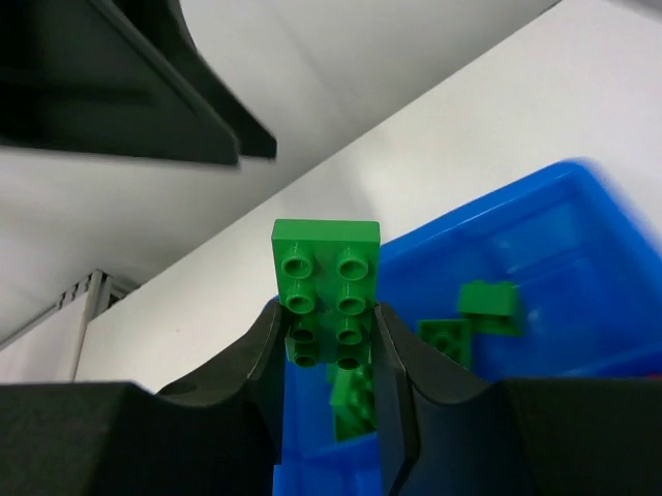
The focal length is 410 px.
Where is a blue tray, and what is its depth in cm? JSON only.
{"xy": [550, 233], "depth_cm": 22.8}
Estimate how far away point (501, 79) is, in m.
0.375
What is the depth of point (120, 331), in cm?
49.6
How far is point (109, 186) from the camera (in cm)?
52.1
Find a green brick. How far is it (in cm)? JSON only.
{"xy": [325, 258], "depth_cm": 12.3}
